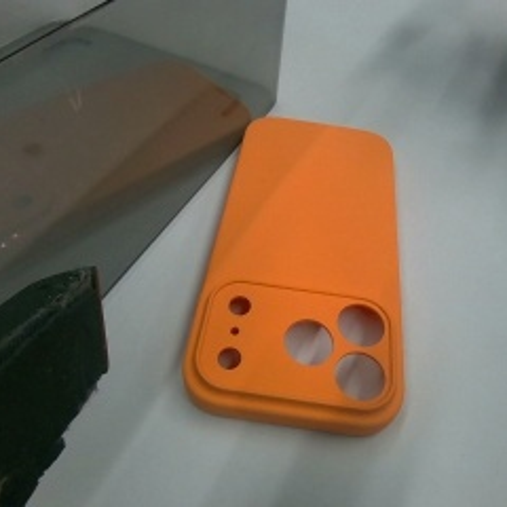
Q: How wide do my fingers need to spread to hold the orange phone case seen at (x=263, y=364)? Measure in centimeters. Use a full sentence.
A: A grasp on the orange phone case seen at (x=263, y=364) requires a jaw opening of about 7.3 centimeters.
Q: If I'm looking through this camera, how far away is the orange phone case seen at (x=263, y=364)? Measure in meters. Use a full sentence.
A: In this image, the depth of the orange phone case seen at (x=263, y=364) is roughly 0.152 meters.
